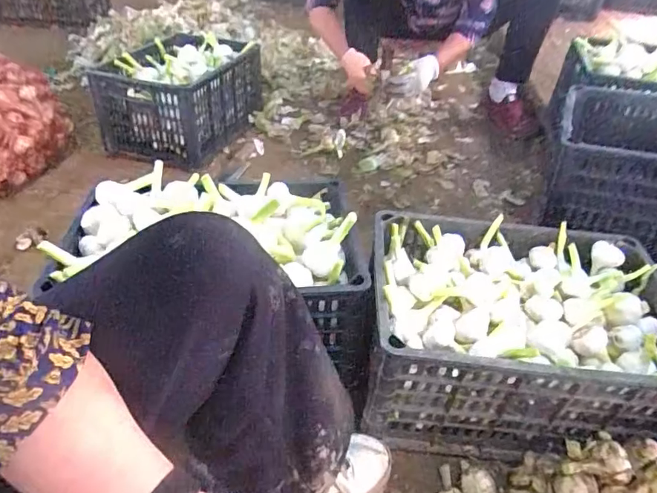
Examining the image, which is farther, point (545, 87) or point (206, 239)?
point (545, 87)

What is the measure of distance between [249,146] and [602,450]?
1.169 m

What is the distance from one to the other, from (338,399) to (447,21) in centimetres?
141.9

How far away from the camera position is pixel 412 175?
135.7cm

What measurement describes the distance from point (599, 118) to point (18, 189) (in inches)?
55.46

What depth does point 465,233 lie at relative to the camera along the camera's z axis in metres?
0.808

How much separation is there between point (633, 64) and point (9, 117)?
1.567m

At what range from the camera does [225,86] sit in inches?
53.73

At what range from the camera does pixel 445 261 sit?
2.405 ft

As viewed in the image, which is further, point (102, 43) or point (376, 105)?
point (102, 43)

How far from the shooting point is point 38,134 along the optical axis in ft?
3.880

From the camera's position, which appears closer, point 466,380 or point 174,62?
point 466,380

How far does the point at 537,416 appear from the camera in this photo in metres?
0.646

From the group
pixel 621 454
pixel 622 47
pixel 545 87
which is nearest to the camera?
pixel 621 454

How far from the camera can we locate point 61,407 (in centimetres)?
27.7

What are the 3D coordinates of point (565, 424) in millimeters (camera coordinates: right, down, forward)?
(328, 247, 657)

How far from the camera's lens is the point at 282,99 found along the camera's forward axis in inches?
64.84

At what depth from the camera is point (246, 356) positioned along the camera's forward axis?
373 millimetres

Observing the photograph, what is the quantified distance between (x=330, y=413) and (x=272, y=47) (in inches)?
73.09

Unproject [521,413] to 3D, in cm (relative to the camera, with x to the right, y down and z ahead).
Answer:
(26.4, 22.9, 64.7)

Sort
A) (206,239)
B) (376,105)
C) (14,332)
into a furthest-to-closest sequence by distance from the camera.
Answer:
1. (376,105)
2. (206,239)
3. (14,332)

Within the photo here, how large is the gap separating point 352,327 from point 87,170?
94.2 cm

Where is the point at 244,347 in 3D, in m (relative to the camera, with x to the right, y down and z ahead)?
(-0.065, 0.078, 0.366)
